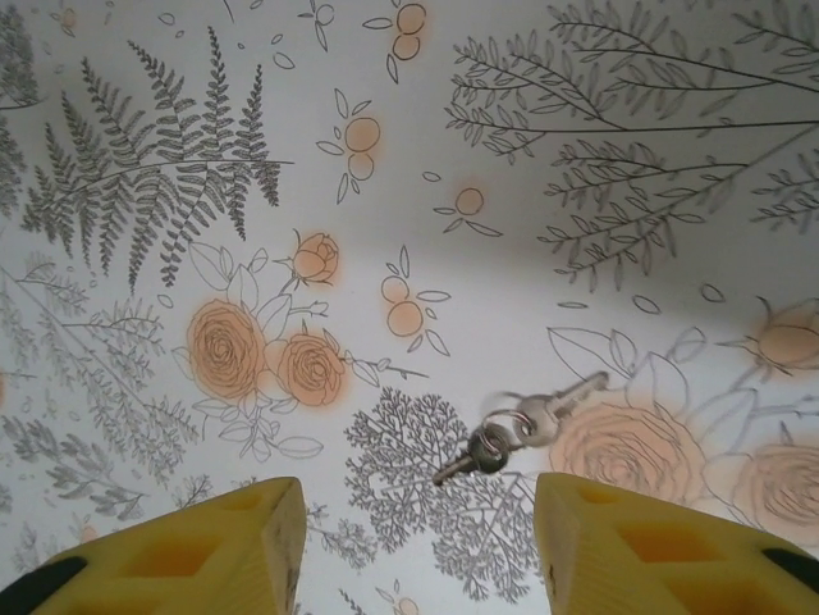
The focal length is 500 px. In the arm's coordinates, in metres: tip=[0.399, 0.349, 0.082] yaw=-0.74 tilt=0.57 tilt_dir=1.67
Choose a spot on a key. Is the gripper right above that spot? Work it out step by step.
Key: pixel (518, 429)
Spot straight below the gripper: (507, 410)
Error right in the image ≈ 0.004 m
Error up in the image ≈ -0.006 m
Image right, in the arm's axes = (cos(yaw), sin(yaw)) = (cos(-0.74), sin(-0.74)) = (0.738, -0.674)
Image up, in the arm's axes = (-sin(yaw), cos(yaw)) = (0.674, 0.738)
Move = error right * image right + error up * image up = 0.004 * (0.738, -0.674) + (-0.006) * (0.674, 0.738) = (-0.001, -0.007) m
Goal = tip + move = (0.399, 0.349) + (-0.001, -0.007) = (0.398, 0.342) m
Length of the move = sqrt((-0.001)^2 + (-0.007)^2) = 0.007 m
Lined up (within 0.02 m)? 0.007 < 0.02, so yes
